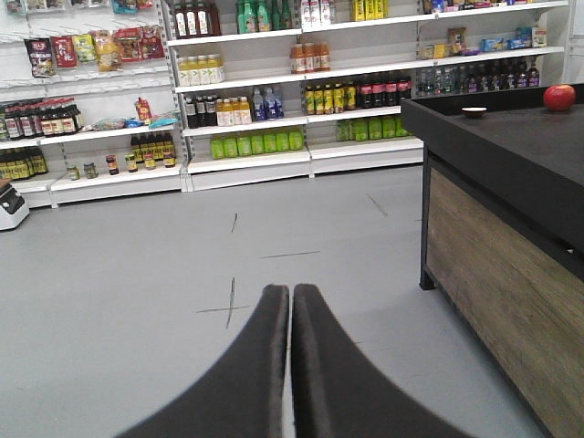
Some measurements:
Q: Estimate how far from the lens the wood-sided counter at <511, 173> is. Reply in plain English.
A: The camera is 95 cm from the wood-sided counter at <511, 173>.
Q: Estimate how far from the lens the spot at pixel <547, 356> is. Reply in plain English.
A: The camera is 100 cm from the spot at pixel <547, 356>.
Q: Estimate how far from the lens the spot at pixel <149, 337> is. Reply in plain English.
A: The camera is 169 cm from the spot at pixel <149, 337>.
